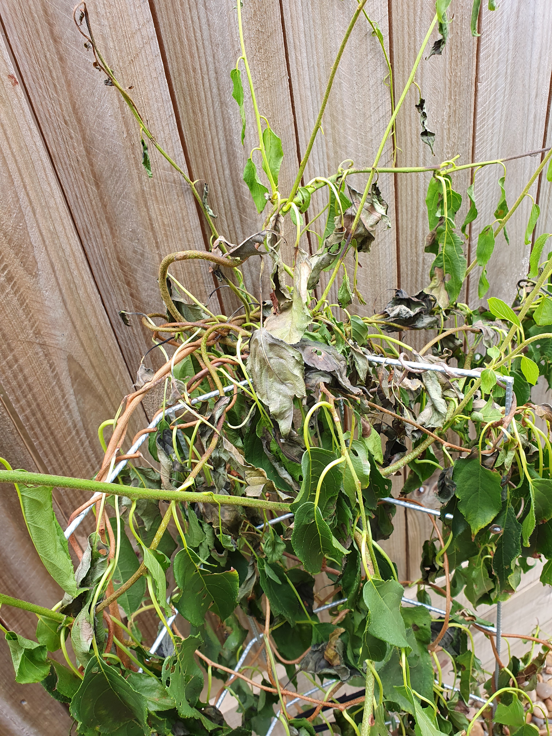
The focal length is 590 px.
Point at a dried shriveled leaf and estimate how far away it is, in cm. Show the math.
Pixel: (276, 375)
Edge pixels: (263, 327), (288, 433)
Span in pixels = √((288 - 263)² + (433 - 327)²) = 109 px
Real span ≈ 10.0 cm
Distance from the camera = focal length · real span / span in pixels = 590 · 10.0 / 109 = 54.1 cm
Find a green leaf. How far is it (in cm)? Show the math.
Pixel: (47, 535)
Edge pixels: (28, 486), (74, 597)
Span in pixels = √((74 - 28)² + (597 - 486)²) = 120 px
Real span ≈ 9.9 cm
Distance from the camera = focal length · real span / span in pixels = 590 · 9.9 / 120 = 48.7 cm
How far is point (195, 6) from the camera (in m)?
0.819
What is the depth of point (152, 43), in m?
0.814
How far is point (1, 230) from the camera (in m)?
0.800
